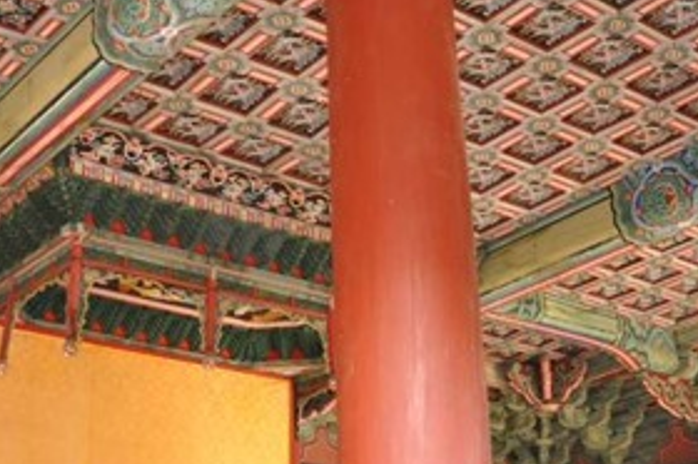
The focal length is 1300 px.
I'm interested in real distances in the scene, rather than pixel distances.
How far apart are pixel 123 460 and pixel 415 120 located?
381 cm

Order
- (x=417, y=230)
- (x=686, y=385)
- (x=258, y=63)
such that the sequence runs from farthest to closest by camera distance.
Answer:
(x=686, y=385) > (x=258, y=63) > (x=417, y=230)

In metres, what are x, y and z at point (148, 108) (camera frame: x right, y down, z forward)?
(-0.87, -0.53, 5.60)

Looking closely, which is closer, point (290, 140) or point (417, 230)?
point (417, 230)

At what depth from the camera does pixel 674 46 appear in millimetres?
5282

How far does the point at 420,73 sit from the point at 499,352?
239 inches

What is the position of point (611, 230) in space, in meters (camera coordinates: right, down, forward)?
(1.29, -0.01, 6.37)

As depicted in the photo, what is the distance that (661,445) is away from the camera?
9409mm

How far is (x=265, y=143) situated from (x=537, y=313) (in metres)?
2.46

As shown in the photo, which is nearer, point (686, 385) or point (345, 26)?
point (345, 26)

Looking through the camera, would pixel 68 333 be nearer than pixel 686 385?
Yes

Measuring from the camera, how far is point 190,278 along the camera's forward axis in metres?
6.18

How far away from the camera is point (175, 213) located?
6.12m

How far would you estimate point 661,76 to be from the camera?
217 inches

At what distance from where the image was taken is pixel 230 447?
667cm

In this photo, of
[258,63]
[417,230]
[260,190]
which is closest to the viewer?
[417,230]

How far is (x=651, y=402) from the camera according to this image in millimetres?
9416

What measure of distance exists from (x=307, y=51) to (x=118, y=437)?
2.25 m

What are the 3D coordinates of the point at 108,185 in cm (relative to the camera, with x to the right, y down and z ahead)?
(-109, -21, 584)

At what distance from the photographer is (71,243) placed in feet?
18.8

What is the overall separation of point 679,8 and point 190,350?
9.98 feet

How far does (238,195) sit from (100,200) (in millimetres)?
698

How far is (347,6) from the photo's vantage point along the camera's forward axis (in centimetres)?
312
